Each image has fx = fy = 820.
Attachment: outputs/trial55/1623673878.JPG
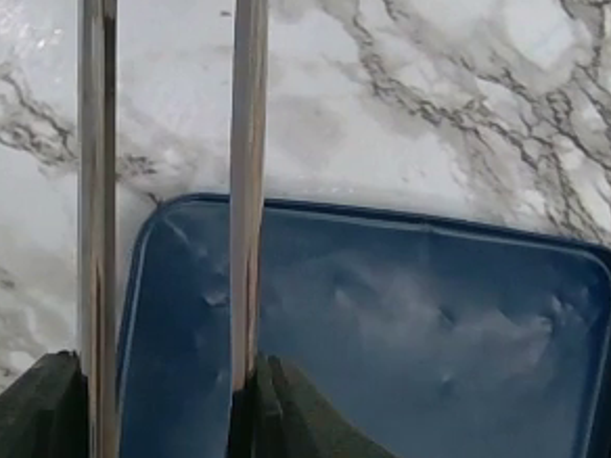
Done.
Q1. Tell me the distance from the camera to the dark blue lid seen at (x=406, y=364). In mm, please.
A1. In this image, the depth of the dark blue lid seen at (x=406, y=364) is roughly 300 mm.

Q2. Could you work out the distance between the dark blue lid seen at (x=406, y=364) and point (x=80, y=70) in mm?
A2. distance from the dark blue lid seen at (x=406, y=364) to point (x=80, y=70) is roughly 153 mm

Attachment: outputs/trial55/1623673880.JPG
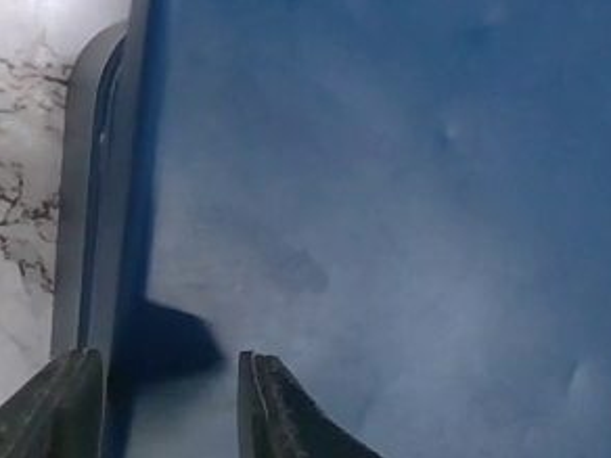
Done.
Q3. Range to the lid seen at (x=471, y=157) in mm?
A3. In camera coordinates, the lid seen at (x=471, y=157) has a depth of 168 mm.

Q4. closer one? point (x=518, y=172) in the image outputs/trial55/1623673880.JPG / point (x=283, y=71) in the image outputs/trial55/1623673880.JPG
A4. Out of point (x=518, y=172) in the image outputs/trial55/1623673880.JPG and point (x=283, y=71) in the image outputs/trial55/1623673880.JPG, closest to the camera is point (x=283, y=71) in the image outputs/trial55/1623673880.JPG.

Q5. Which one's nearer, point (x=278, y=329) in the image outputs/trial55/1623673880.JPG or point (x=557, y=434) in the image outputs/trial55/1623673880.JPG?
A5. Looking at point (x=278, y=329) in the image outputs/trial55/1623673880.JPG and point (x=557, y=434) in the image outputs/trial55/1623673880.JPG, what sits nearer the lens is point (x=278, y=329) in the image outputs/trial55/1623673880.JPG.

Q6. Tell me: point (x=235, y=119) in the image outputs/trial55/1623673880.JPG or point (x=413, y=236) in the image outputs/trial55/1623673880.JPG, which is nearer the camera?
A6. Of the two, point (x=235, y=119) in the image outputs/trial55/1623673880.JPG and point (x=413, y=236) in the image outputs/trial55/1623673880.JPG, the one nearest the camera is point (x=235, y=119) in the image outputs/trial55/1623673880.JPG.

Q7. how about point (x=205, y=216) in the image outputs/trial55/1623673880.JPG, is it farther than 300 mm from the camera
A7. no

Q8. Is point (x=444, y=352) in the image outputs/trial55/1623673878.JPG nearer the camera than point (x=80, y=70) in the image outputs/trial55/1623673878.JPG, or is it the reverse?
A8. Of point (x=80, y=70) in the image outputs/trial55/1623673878.JPG and point (x=444, y=352) in the image outputs/trial55/1623673878.JPG, the one nearer the lens is point (x=80, y=70) in the image outputs/trial55/1623673878.JPG.

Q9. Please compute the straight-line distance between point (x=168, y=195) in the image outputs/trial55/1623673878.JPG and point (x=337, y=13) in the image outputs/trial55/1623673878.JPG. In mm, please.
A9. The distance separating point (x=168, y=195) in the image outputs/trial55/1623673878.JPG and point (x=337, y=13) in the image outputs/trial55/1623673878.JPG is roughly 84 mm.

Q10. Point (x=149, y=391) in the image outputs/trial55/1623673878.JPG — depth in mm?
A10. From where the picture was taken, point (x=149, y=391) in the image outputs/trial55/1623673878.JPG is about 273 mm away.

